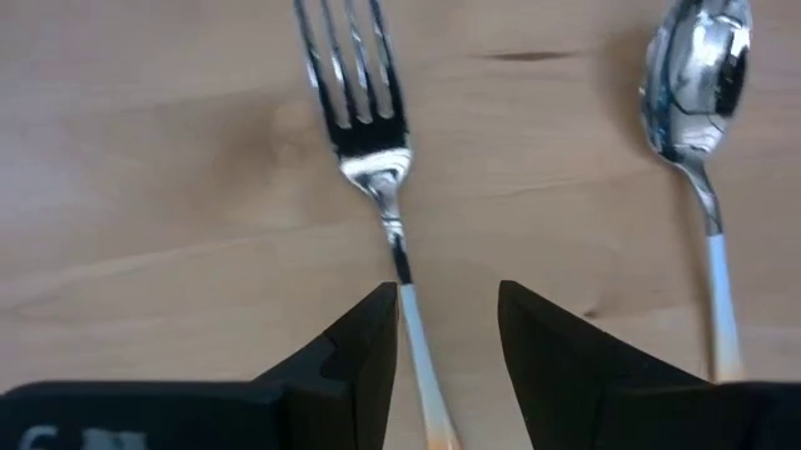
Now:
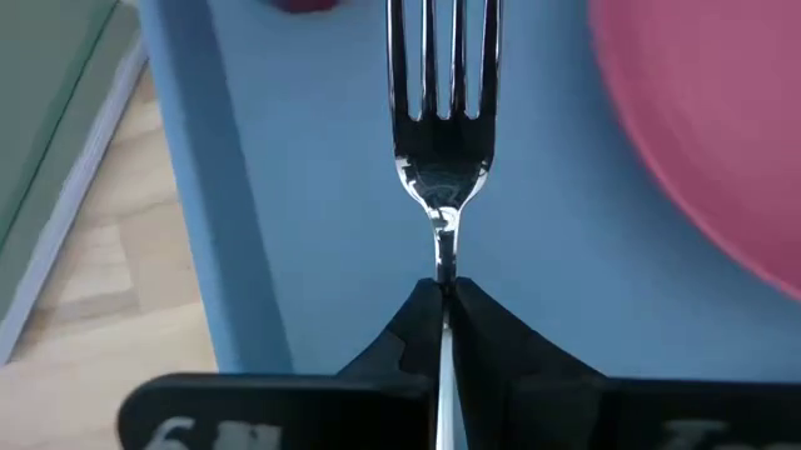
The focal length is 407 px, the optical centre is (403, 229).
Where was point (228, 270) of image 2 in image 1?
out of view
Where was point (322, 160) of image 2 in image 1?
out of view
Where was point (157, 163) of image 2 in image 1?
out of view
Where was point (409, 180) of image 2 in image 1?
moved
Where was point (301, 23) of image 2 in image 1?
out of view
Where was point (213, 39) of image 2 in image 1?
out of view
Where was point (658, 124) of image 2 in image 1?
out of view
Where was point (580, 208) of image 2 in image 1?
out of view
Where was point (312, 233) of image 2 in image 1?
out of view
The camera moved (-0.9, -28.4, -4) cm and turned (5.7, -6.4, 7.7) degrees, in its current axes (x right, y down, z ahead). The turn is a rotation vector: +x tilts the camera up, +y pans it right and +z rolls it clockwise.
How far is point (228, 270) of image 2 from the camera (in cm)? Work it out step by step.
Match in image 1: out of view, so can't triangulate
Estimated depth: about 16.9 cm
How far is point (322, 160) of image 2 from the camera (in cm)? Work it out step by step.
Match in image 1: out of view, so can't triangulate
Estimated depth: about 18.7 cm
